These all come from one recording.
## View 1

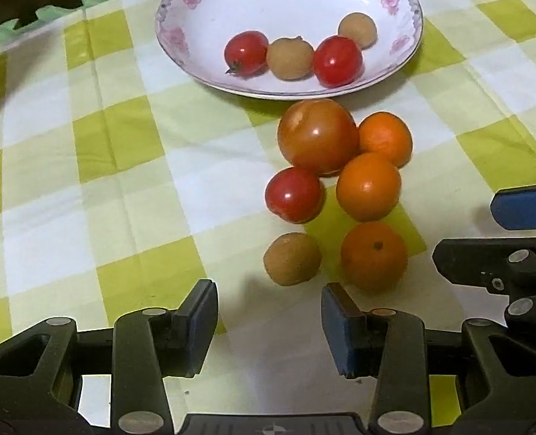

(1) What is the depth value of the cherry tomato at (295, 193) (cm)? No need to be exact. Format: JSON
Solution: {"result_cm": 22}
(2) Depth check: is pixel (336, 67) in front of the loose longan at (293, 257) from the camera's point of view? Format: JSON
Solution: {"result": false}
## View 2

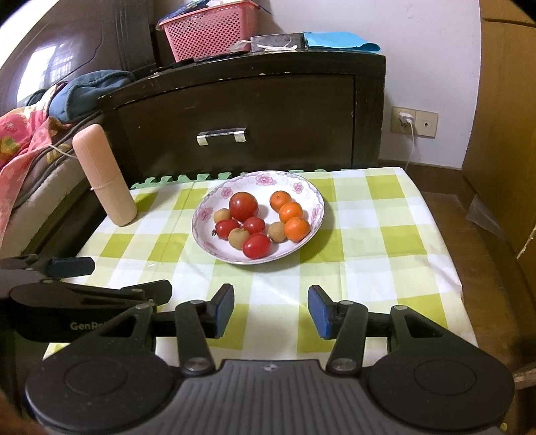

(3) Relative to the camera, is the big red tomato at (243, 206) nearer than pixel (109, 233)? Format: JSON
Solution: {"result": true}
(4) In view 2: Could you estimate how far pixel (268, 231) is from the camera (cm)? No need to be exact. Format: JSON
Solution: {"result_cm": 32}
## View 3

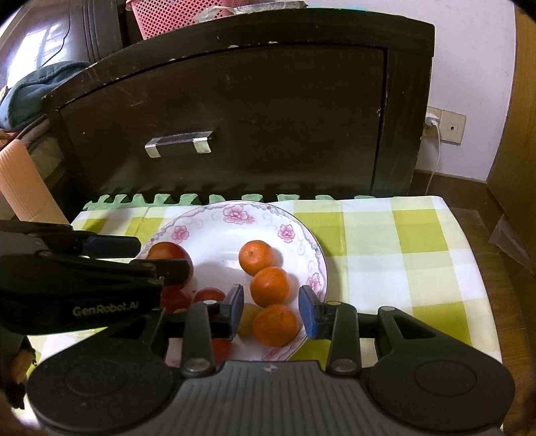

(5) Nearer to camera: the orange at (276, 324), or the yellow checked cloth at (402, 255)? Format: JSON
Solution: {"result": "orange"}
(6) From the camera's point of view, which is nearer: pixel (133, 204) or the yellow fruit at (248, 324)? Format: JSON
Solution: {"result": "yellow fruit at (248, 324)"}
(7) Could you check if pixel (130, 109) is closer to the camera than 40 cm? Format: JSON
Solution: {"result": true}
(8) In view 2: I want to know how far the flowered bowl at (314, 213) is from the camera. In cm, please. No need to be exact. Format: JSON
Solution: {"result_cm": 33}
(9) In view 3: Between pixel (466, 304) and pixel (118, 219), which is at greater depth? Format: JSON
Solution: {"result": "pixel (118, 219)"}
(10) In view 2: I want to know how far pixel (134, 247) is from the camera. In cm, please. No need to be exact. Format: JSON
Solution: {"result_cm": 37}
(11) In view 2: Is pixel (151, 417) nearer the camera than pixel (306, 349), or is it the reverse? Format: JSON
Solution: {"result": "pixel (151, 417)"}
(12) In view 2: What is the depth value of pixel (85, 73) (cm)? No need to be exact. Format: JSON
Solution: {"result_cm": 55}
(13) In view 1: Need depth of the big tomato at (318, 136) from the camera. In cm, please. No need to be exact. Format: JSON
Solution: {"result_cm": 22}
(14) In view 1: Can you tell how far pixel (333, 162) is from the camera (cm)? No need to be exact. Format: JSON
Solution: {"result_cm": 23}
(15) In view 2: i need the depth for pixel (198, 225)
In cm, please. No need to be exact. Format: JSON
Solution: {"result_cm": 34}
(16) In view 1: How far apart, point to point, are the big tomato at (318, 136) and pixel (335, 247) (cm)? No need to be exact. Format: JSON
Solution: {"result_cm": 6}
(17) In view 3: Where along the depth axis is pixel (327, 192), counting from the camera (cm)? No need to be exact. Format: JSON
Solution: {"result_cm": 30}
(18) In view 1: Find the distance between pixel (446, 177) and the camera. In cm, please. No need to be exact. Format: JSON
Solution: {"result_cm": 25}
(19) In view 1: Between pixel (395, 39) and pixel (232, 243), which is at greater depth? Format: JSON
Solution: {"result": "pixel (395, 39)"}
